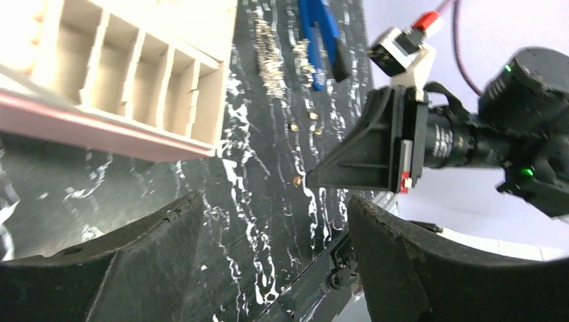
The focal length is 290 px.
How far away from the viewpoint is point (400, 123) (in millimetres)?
269

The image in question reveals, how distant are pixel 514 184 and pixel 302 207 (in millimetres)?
255

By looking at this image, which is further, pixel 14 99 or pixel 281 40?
pixel 281 40

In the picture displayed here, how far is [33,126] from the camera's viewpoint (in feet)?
0.522

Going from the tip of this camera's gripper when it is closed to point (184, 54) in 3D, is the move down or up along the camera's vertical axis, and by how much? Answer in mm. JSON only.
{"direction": "up", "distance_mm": 91}

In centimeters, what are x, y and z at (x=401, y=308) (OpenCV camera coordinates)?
(3.6, 4.2, 8.4)

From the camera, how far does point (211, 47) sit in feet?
0.677

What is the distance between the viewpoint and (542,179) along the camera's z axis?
0.264 m

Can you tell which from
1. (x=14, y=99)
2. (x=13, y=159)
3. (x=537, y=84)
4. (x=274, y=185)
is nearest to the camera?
(x=14, y=99)

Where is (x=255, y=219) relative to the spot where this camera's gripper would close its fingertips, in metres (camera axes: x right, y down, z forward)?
(-0.026, 0.050, 0.204)

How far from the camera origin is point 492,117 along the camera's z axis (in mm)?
260

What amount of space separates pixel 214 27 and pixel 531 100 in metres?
0.253

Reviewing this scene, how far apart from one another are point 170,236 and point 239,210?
23.2 cm

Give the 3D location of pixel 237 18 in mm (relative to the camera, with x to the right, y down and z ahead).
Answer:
(-50, -175, 347)

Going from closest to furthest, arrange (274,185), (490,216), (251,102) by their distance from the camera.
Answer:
(251,102) < (274,185) < (490,216)

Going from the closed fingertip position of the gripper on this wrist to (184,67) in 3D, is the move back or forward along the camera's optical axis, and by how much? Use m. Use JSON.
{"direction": "forward", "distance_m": 0.053}

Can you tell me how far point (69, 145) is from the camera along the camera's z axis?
0.665ft

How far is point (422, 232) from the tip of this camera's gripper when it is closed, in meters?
0.075

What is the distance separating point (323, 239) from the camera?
481 mm

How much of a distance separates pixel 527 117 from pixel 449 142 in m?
0.060

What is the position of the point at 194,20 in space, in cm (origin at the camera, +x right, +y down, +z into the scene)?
(-5.8, -9.8, 19.7)

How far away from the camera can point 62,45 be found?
5.92 inches

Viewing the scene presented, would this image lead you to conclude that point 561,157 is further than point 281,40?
No

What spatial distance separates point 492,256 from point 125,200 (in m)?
0.239

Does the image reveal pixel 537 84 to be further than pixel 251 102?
No

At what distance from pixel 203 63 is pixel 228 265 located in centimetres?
21.3

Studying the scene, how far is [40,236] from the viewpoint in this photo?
0.614 feet
